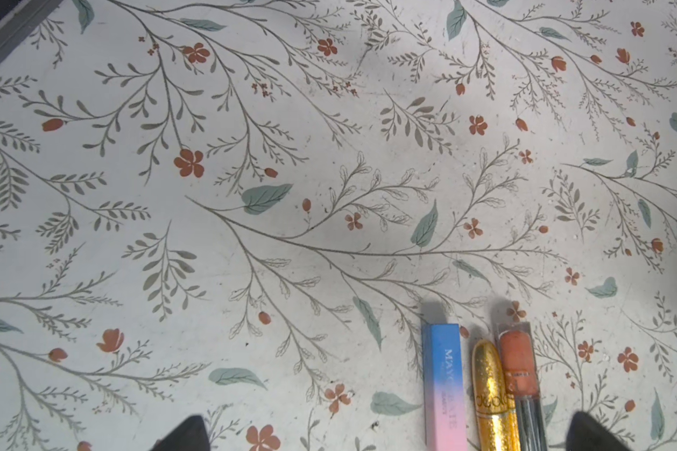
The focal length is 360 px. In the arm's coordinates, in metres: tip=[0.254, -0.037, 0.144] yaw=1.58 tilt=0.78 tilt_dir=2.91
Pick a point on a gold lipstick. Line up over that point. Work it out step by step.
Gold lipstick: pixel (487, 369)
Where the gripper would land: (332, 380)
Error right in the image ≈ 0.093 m
Error up in the image ≈ 0.006 m
Image right, in the arm's axes = (cos(yaw), sin(yaw)) = (cos(1.58), sin(1.58)) = (-0.009, 1.000)
Image up, in the arm's axes = (-sin(yaw), cos(yaw)) = (-1.000, -0.009)
Move = error right × image right + error up × image up = 0.093 × (-0.009, 1.000) + 0.006 × (-1.000, -0.009) = (-0.007, 0.093) m
Target = tip + move = (0.254, -0.037) + (-0.007, 0.093) = (0.247, 0.056) m
Length of the move = √((-0.007)² + 0.093²) = 0.093 m
Lined up before the move (within 0.02 m)? 0.093 ≥ 0.02, so no
